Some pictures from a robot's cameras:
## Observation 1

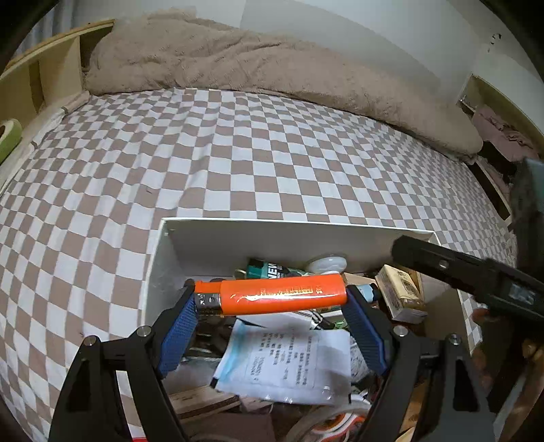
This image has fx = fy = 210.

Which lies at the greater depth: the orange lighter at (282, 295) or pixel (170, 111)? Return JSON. {"estimate": "pixel (170, 111)"}
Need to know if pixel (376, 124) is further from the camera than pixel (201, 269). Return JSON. {"estimate": true}
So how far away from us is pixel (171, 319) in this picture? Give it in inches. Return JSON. {"estimate_in": 3.2}
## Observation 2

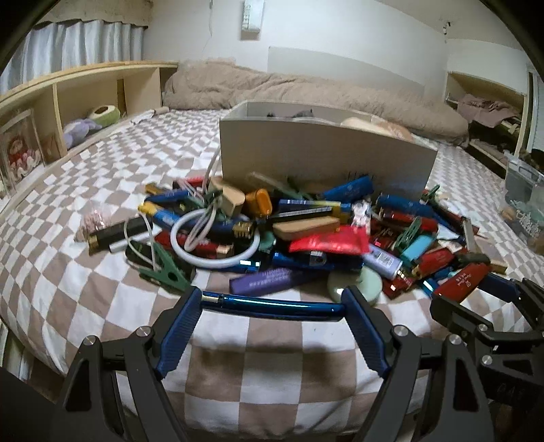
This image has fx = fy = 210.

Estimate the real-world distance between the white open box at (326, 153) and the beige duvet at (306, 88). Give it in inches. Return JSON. {"estimate_in": 38.1}
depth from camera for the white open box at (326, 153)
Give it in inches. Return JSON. {"estimate_in": 9.2}
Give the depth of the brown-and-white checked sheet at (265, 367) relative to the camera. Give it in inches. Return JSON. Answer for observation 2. {"estimate_in": 4.7}
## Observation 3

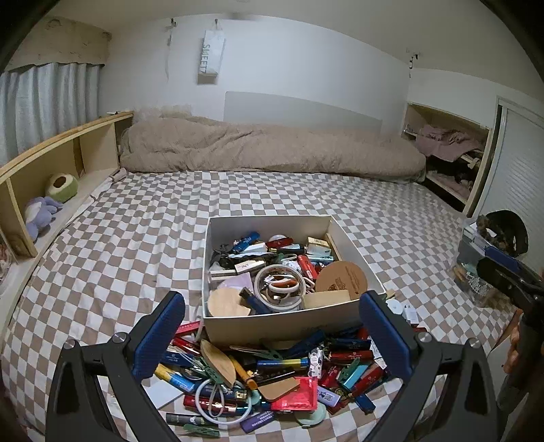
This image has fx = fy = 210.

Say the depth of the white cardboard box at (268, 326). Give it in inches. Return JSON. {"estimate_in": 11.5}
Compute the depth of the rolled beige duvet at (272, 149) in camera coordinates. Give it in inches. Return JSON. {"estimate_in": 40.9}
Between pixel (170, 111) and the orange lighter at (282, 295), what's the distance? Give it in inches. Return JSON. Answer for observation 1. {"estimate_in": 21.3}
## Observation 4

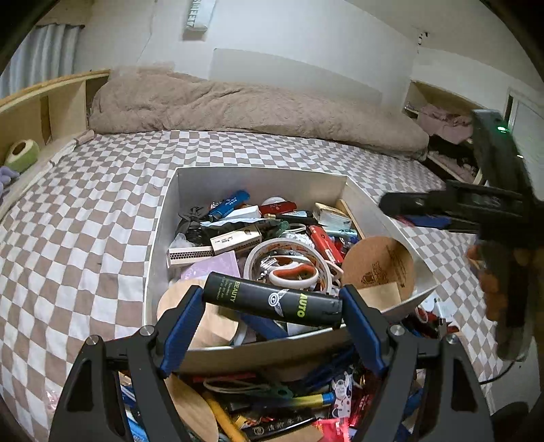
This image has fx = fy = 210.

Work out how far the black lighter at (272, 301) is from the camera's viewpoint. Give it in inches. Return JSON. {"estimate_in": 4.3}
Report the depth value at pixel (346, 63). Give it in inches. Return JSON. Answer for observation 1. {"estimate_in": 22.4}
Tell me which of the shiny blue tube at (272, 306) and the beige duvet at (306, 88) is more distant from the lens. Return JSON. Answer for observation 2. {"estimate": "beige duvet"}
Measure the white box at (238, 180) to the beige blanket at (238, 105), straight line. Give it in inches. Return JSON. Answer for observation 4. {"estimate_in": 26.6}
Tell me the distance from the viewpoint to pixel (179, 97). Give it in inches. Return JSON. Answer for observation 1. {"estimate_in": 18.7}
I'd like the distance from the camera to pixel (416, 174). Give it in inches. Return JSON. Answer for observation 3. {"estimate_in": 45.7}
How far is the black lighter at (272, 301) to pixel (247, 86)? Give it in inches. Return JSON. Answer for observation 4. {"estimate_in": 42.0}
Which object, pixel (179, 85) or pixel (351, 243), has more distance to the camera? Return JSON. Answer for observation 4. {"estimate": "pixel (179, 85)"}
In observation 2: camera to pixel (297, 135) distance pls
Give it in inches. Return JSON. {"estimate_in": 8.7}
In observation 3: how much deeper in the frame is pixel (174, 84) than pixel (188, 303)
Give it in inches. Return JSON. {"estimate_in": 21.2}
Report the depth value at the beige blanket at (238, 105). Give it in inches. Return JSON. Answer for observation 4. {"estimate_in": 31.4}
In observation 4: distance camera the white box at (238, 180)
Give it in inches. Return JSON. {"estimate_in": 12.9}
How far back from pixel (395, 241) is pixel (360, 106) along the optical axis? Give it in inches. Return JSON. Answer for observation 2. {"estimate_in": 26.2}
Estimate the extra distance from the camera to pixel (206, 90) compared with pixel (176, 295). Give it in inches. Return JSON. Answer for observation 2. {"estimate_in": 27.4}
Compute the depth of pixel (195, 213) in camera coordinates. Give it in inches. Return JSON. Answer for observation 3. {"estimate_in": 26.3}
